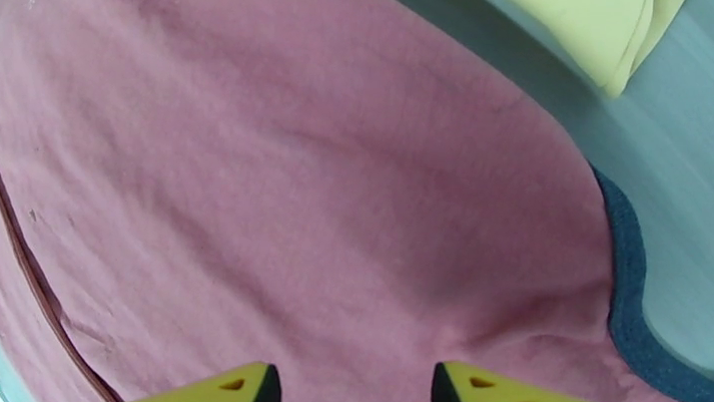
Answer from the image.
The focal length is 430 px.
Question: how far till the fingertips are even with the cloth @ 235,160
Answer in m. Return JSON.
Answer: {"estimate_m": 0.09}

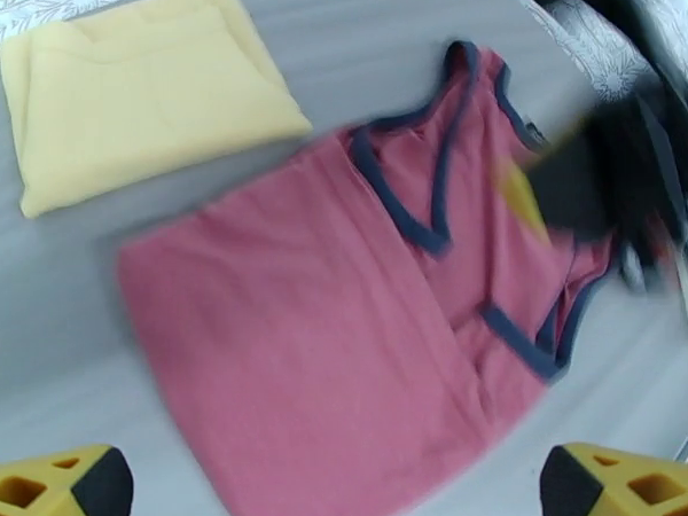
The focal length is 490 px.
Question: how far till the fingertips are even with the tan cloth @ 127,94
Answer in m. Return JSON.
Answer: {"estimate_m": 0.32}

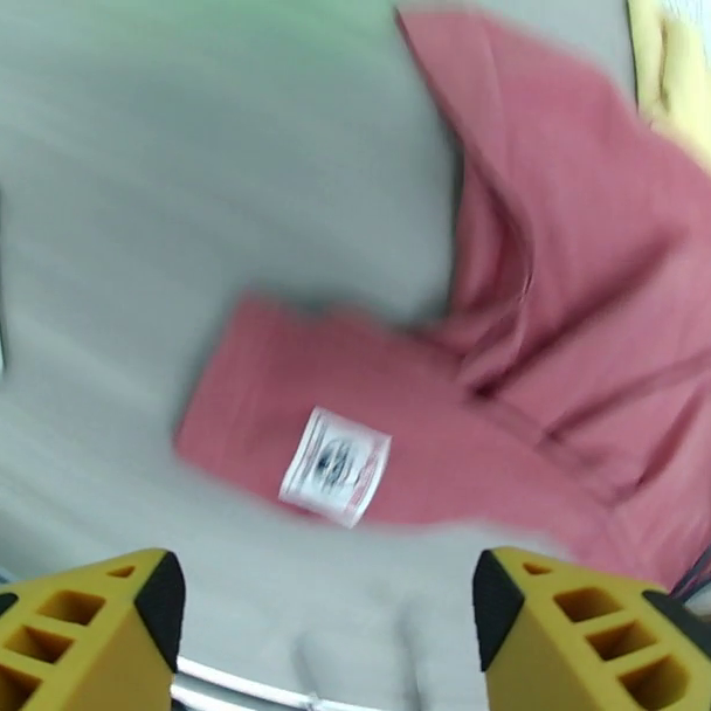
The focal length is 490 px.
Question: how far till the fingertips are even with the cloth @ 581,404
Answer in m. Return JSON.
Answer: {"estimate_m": 0.17}

